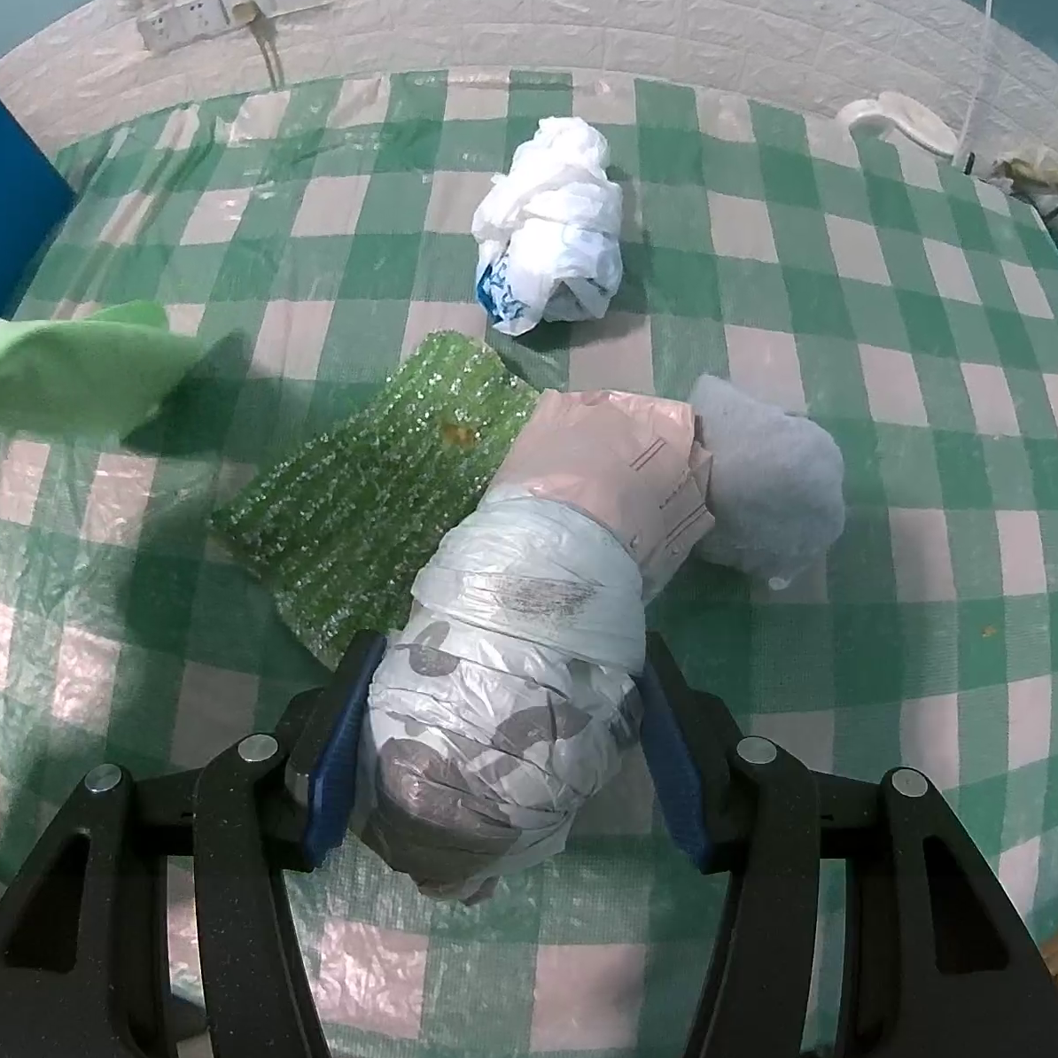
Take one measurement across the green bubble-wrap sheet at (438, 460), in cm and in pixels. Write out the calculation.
Real size ~ 10.3 cm
Opposite edges: (274, 596), (529, 386)
Size in pixels = sqrt((529 - 274)**2 + (596 - 386)**2) = 330 px
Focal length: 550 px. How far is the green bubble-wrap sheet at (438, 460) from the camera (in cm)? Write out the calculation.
Distance from the camera = focal length * real size / size in pixels = 550 * 10.3 / 330 = 17.2 cm
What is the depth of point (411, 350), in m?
0.187
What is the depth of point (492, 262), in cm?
16.5
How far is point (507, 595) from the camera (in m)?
0.093
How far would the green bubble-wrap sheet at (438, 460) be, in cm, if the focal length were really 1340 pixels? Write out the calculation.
Distance from the camera = focal length * real size / size in pixels = 1340 * 10.3 / 330 = 41.8 cm
